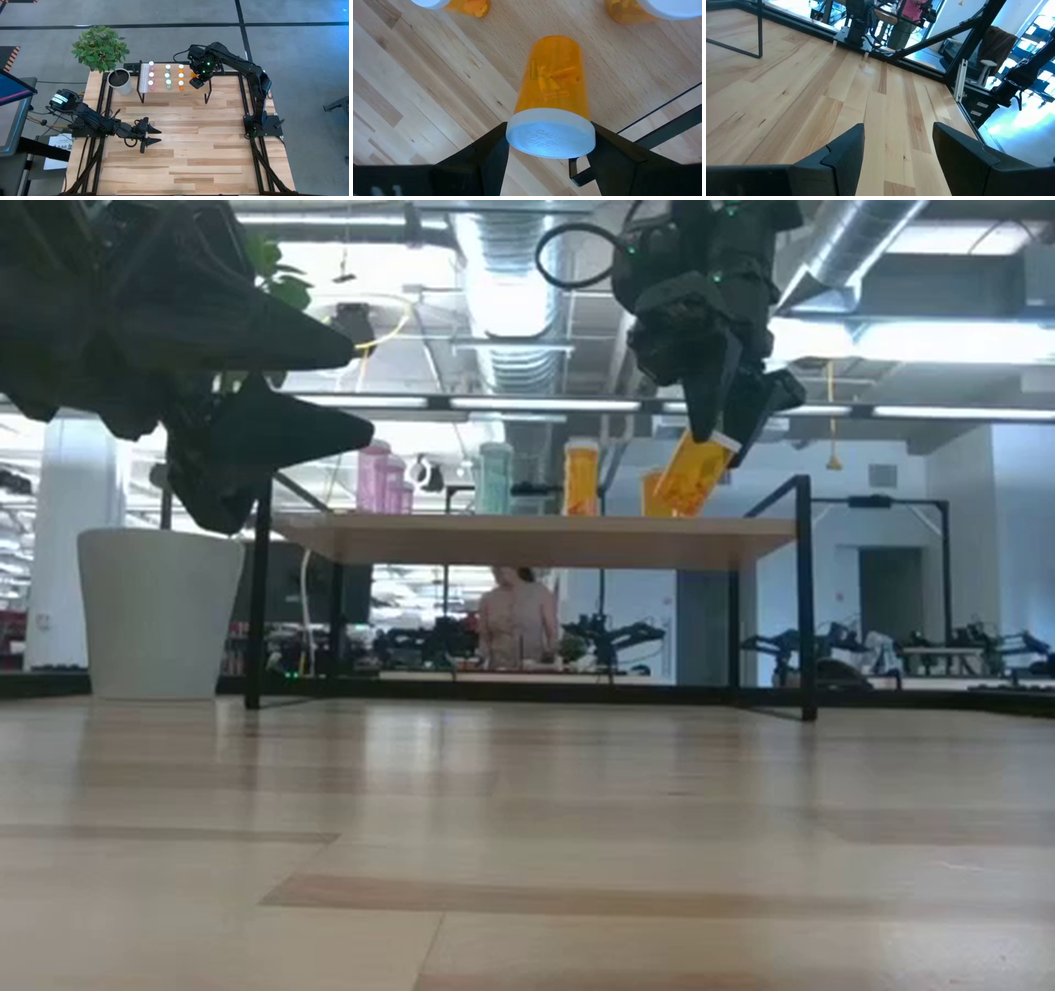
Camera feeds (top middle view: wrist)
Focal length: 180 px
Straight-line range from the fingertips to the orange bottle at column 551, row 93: 3 centimeters.
